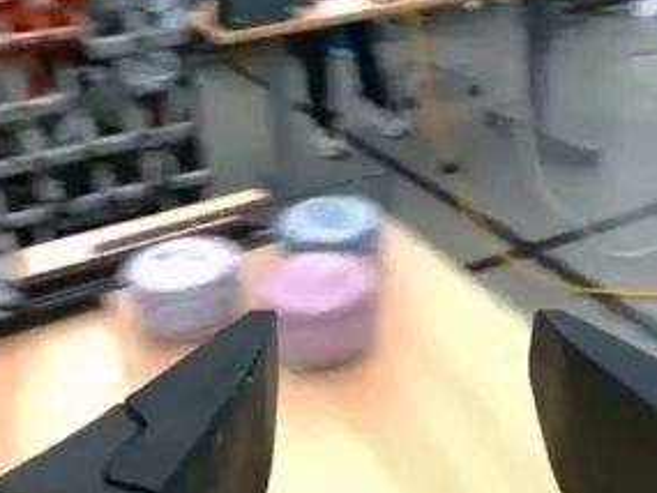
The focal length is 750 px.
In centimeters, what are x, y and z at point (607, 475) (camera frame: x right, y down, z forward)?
(3.1, 2.5, 8.4)

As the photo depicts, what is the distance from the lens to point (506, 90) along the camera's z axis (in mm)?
3929

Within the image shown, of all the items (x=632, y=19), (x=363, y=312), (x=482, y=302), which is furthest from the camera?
(x=632, y=19)

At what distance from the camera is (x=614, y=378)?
8.1 cm

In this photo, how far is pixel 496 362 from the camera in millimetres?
374

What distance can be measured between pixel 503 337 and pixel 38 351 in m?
0.472

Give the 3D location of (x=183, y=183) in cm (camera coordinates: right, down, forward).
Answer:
(-50.1, -22.2, 257.2)

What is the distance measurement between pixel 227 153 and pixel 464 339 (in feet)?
10.247

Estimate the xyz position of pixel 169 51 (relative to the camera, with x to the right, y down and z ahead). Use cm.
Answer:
(-50.7, -62.4, 234.9)

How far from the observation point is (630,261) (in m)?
2.401

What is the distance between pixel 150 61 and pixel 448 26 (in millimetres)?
3241

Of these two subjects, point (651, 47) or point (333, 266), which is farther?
point (651, 47)

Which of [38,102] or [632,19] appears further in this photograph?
[632,19]

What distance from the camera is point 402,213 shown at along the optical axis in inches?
114.67

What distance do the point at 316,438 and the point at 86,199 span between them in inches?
89.98

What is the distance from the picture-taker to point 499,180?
9.973 feet

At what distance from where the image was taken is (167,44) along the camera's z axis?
2326mm

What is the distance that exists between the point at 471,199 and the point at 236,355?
288.8cm

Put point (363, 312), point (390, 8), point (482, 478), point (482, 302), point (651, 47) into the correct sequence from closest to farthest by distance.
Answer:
point (482, 478) < point (363, 312) < point (482, 302) < point (390, 8) < point (651, 47)

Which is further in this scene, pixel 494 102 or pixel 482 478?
pixel 494 102

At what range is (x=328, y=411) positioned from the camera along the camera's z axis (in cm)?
35.6

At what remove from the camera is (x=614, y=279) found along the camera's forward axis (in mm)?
2312

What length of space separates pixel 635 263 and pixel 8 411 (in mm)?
2163
